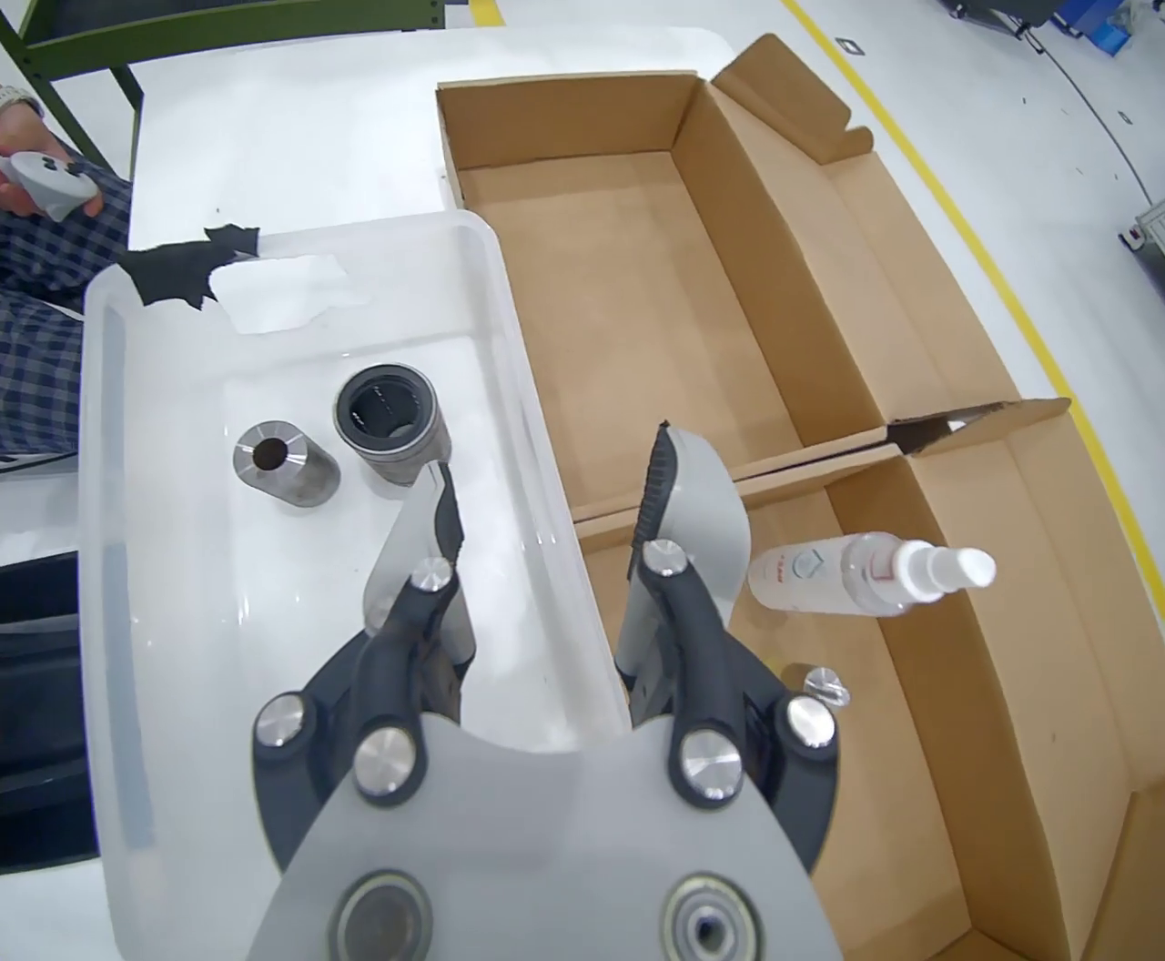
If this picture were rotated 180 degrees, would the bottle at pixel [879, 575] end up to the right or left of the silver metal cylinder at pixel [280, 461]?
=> left
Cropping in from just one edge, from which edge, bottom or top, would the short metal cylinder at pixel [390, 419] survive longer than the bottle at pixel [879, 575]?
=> bottom
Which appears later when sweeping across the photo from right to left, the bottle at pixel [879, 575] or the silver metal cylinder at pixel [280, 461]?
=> the silver metal cylinder
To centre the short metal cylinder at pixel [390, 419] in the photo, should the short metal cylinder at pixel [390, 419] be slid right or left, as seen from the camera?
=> right
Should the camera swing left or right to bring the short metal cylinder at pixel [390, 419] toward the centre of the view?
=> left
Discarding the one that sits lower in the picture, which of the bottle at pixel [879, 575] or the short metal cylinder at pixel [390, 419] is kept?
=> the short metal cylinder
